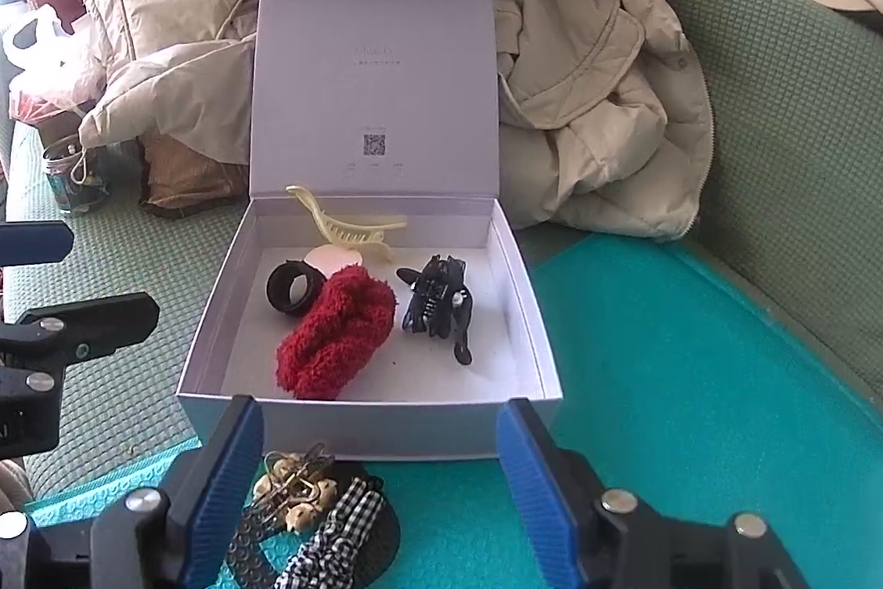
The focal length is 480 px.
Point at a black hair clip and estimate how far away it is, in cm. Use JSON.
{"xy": [441, 309], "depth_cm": 35.9}
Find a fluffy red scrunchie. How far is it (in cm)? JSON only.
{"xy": [349, 320], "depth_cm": 31.3}
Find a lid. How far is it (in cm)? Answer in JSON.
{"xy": [375, 87], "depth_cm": 41.3}
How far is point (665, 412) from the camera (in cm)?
31.3
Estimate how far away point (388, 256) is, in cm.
43.6
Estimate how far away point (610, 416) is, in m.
0.314
